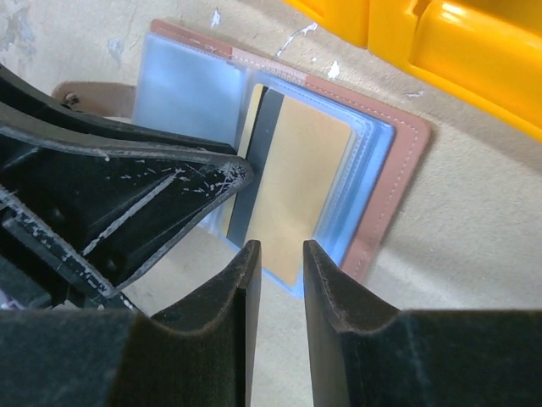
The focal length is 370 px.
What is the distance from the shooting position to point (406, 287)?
165 mm

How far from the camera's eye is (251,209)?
19.2 cm

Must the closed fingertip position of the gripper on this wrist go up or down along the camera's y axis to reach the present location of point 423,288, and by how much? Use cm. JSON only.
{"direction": "down", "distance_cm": 2.0}

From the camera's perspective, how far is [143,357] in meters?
0.037

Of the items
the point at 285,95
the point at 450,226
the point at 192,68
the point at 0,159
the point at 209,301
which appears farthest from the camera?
the point at 192,68

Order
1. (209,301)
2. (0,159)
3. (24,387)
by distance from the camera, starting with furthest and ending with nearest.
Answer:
(0,159)
(209,301)
(24,387)

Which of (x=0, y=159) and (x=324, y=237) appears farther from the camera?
(x=324, y=237)

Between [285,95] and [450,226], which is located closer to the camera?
[450,226]

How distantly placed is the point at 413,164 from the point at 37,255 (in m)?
0.150

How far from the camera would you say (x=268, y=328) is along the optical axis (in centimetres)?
22.1

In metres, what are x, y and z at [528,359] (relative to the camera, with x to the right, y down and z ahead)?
(0.022, 0.013, 0.030)

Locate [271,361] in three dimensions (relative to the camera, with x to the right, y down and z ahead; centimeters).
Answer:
(0.0, 9.8, 22.6)

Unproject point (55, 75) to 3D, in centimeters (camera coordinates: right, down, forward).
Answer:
(-16.1, -9.6, 28.0)

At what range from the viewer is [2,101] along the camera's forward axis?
0.485 feet

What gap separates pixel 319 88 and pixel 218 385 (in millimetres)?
136

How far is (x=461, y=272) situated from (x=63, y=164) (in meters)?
0.163

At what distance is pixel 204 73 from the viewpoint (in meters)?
0.191

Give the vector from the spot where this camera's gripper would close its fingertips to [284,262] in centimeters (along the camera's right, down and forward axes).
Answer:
(0.3, 1.3, 4.2)

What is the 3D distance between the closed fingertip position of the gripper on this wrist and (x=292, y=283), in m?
0.052

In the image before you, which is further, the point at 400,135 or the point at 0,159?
the point at 400,135

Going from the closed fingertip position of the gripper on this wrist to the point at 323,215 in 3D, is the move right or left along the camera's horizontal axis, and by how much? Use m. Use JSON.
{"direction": "right", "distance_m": 0.020}

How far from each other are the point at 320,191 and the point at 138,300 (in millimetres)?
197

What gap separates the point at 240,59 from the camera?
7.24 inches

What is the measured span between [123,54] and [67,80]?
0.229ft

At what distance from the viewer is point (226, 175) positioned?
0.168 m

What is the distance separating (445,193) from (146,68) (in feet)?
0.547

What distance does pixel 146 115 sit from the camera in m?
0.209
